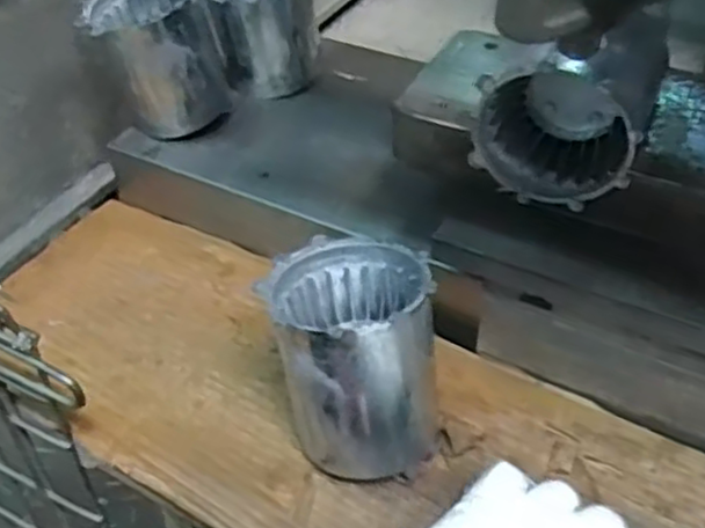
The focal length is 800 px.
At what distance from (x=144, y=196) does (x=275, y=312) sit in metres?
0.276

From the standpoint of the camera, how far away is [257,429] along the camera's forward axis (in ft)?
1.710

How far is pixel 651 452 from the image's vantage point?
1.688ft

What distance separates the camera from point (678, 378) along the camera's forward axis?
489mm

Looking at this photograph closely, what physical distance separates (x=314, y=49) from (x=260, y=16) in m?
0.073

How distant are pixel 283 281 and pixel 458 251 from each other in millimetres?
116

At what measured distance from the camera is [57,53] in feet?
2.062

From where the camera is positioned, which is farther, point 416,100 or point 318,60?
point 318,60

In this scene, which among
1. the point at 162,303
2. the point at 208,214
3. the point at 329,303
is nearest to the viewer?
the point at 329,303

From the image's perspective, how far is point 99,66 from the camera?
0.670 m

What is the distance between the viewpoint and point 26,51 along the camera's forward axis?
1.972 feet

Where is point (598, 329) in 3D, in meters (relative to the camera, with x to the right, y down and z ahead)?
(0.145, 0.038, 0.497)

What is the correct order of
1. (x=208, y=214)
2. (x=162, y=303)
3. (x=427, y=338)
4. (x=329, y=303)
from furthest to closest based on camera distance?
(x=208, y=214), (x=162, y=303), (x=329, y=303), (x=427, y=338)

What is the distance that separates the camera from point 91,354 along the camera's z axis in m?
0.553

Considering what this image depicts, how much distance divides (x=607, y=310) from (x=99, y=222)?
42.0 cm

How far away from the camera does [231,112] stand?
671 mm

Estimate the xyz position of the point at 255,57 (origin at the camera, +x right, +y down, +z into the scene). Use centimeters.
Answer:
(-8.4, -17.8, 67.2)

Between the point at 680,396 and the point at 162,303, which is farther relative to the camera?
the point at 162,303

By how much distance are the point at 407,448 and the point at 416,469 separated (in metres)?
0.033

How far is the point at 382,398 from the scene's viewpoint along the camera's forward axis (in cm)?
44.4

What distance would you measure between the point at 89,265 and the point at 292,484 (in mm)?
263

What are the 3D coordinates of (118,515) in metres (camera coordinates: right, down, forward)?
(-0.374, 0.401, 1.264)
